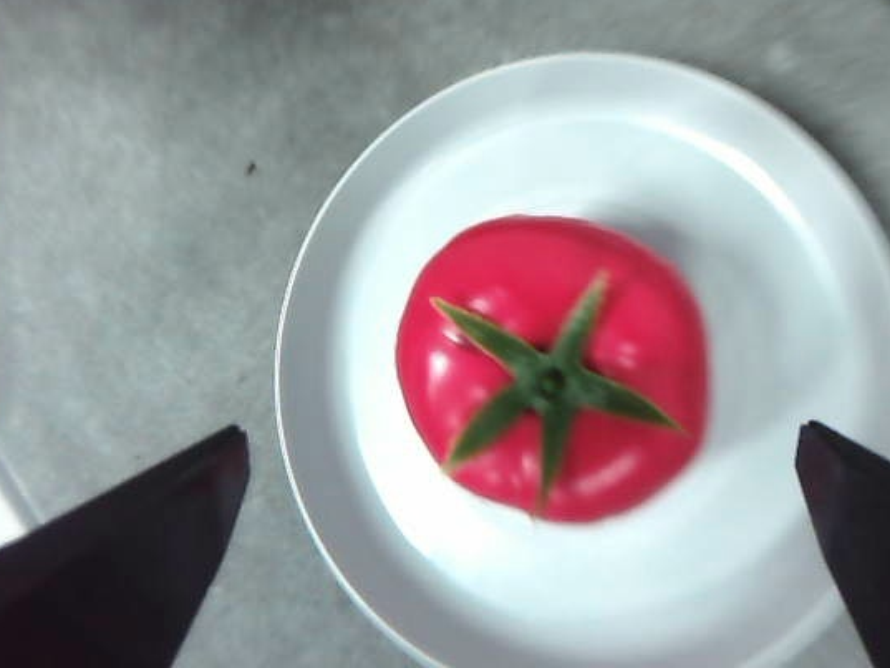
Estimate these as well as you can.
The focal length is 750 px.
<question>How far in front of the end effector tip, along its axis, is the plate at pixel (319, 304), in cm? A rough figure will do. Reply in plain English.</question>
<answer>For the fingertips to be even with the plate at pixel (319, 304), the arm must advance 12 centimetres.</answer>
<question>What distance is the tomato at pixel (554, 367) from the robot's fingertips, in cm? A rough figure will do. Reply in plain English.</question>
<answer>The gap from the gripper tips to the tomato at pixel (554, 367) is around 4 centimetres.</answer>
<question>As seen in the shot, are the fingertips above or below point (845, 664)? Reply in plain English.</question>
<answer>The fingertips appear above point (845, 664) in the shot.</answer>
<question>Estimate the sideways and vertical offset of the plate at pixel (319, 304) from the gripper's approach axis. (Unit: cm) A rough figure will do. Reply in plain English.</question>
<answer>The in-plane displacement from the gripper axis to the plate at pixel (319, 304) amounts to 7 centimetres left and 3 centimetres down.</answer>
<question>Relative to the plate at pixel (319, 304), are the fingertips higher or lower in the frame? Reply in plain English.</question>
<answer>In the frame, the fingertips appear lower than the plate at pixel (319, 304).</answer>
